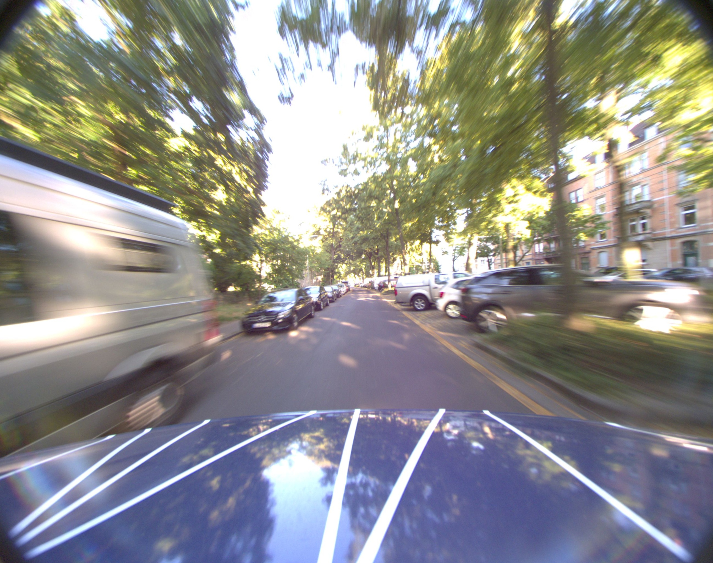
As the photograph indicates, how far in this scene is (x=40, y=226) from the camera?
6.34 feet

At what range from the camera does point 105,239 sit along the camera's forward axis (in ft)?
7.89

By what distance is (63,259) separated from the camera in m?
2.03

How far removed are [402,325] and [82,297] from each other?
812 cm

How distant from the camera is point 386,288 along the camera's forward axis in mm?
28316

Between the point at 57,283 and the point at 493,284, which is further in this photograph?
the point at 493,284

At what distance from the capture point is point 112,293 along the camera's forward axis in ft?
7.88

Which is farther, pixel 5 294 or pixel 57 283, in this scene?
pixel 57 283

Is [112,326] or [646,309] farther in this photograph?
[646,309]

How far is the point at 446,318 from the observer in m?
9.84

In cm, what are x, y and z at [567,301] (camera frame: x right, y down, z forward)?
(308, 25, 368)

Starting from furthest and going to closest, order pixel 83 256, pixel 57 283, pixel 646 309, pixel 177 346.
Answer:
pixel 646 309
pixel 177 346
pixel 83 256
pixel 57 283

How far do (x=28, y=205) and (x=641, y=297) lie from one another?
8528 millimetres

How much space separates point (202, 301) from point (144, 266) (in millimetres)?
934

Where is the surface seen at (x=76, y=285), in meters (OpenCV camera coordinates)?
(-2.35, 0.01, 2.09)

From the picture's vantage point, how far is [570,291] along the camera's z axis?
3649mm

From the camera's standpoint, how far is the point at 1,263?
1.69 metres

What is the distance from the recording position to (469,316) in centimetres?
629

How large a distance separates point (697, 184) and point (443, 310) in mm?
19831

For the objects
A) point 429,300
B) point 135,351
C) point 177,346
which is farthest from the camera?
point 429,300

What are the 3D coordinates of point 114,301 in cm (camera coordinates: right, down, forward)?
(-231, 16, 237)

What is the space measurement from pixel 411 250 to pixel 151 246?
4748 centimetres

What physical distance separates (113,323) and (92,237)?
0.80 meters
